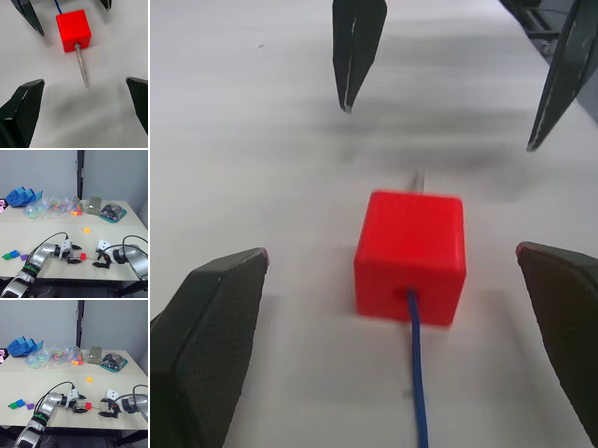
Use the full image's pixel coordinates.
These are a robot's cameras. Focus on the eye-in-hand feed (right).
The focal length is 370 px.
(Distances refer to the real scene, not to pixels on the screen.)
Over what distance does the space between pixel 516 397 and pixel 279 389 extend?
6.2 cm

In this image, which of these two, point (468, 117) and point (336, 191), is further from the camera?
point (468, 117)

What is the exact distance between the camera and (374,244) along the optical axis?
101mm

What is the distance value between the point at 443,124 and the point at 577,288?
0.131 meters

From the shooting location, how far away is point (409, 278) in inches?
3.92

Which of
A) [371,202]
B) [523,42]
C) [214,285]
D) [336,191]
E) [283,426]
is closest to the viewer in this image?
[214,285]

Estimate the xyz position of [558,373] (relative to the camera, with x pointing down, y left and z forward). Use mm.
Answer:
(32, -40, 81)

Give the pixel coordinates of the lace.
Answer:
[417,383]

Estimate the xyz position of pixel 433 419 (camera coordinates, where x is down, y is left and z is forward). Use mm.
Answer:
(49, -15, 93)

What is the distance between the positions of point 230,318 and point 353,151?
0.116m

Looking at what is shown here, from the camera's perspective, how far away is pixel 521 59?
0.249 meters

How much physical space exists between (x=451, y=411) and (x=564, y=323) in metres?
0.037

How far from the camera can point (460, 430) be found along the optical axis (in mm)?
91

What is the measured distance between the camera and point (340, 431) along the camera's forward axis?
9.1cm

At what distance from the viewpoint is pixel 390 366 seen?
0.103 m

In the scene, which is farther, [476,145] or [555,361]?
[476,145]

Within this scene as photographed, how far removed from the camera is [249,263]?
87mm

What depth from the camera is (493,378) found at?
0.100m
